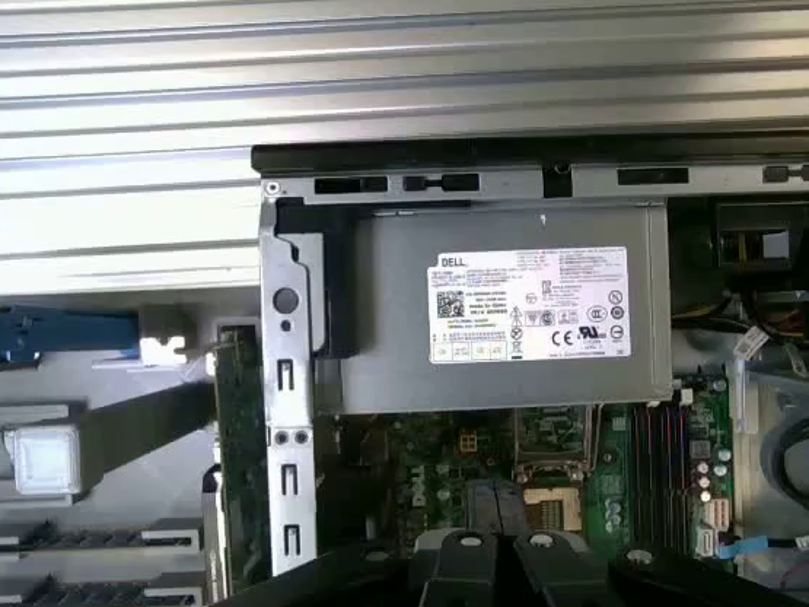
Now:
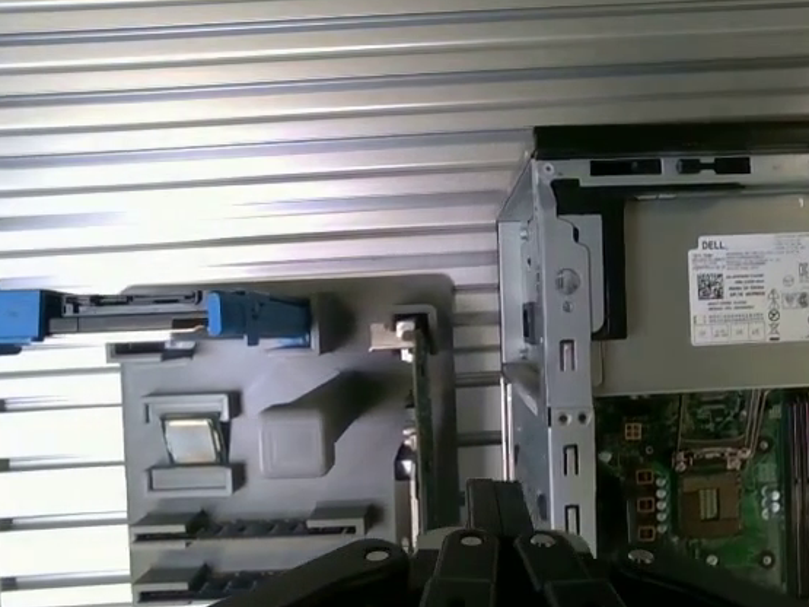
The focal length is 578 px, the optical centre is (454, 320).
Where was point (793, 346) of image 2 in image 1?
[539, 364]
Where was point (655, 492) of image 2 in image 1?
[497, 504]
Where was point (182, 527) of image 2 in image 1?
[16, 539]
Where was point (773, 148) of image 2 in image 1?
[502, 164]
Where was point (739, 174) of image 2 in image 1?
[468, 191]
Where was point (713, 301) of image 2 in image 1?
[453, 319]
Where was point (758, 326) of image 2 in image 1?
[500, 344]
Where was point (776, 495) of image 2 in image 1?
[617, 507]
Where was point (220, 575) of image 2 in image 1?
[62, 587]
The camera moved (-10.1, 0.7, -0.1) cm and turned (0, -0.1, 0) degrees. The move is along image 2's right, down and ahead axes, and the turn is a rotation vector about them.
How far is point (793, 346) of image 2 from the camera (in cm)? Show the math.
Match in image 1: (539, 364)
Lens distortion: small
With the camera's turn undone = (539, 364) rotated by (0, 0.1, 0) degrees = (540, 364)
Parallax in x = 540 - 793 = -253 px
Pixels from centre = 540 - 454 = 86 px
Depth = (focal length · move right - pixels from centre · move ahead) / parallax = (578 · (-10.1) - 86 · (-0.1)) / (-253) = (-5837.8 - (-8.6)) / (-253) = -5829.2 / (-253) = 23.0 cm
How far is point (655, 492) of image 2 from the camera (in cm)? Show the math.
Match in image 1: (497, 504)
Lens distortion: small
With the camera's turn undone = (497, 504) rotated by (0, 0.1, 0) degrees = (498, 504)
Parallax in x = 498 - 655 = -157 px
Pixels from centre = 498 - 454 = 44 px
Depth = (focal length · move right - pixels from centre · move ahead) / parallax = (578 · (-10.1) - 44 · (-0.1)) / (-157) = (-5837.8 - (-4.4)) / (-157) = -5833.4 / (-157) = 37.2 cm
